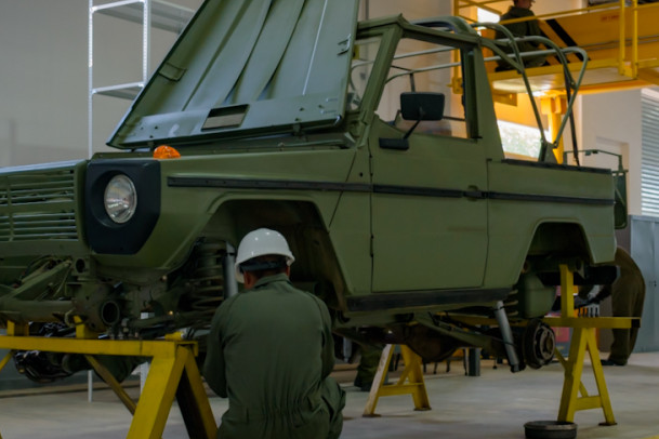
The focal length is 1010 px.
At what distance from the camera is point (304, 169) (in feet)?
16.0

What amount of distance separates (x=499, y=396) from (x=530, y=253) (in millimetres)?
3159

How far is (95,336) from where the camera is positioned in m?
4.82

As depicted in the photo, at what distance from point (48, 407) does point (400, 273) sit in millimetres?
4399

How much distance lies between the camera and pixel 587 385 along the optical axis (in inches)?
419

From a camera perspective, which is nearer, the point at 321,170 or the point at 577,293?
the point at 321,170

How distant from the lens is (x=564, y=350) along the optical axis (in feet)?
48.7

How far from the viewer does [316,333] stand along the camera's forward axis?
4.45m

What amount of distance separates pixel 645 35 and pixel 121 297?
1080 centimetres

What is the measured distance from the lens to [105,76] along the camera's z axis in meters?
10.6

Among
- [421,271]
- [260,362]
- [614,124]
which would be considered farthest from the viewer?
[614,124]

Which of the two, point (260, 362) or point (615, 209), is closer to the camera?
point (260, 362)

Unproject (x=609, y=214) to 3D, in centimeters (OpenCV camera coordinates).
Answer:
(198, -3, 712)

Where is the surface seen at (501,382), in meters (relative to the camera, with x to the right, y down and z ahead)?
(1.92, 1.82, 11.28)

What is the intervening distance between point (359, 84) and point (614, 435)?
3083 millimetres

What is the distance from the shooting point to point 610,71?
1365 centimetres

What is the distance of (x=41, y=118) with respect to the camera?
9.94 metres

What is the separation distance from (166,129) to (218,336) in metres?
1.89

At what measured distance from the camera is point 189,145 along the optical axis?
18.9 ft

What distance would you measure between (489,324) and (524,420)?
4.25ft

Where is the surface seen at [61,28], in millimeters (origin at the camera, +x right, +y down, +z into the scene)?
(-2694, -1917, 10142)

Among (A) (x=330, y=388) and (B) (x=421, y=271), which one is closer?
(A) (x=330, y=388)

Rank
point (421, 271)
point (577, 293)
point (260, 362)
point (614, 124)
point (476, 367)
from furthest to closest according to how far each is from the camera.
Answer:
point (614, 124)
point (476, 367)
point (577, 293)
point (421, 271)
point (260, 362)
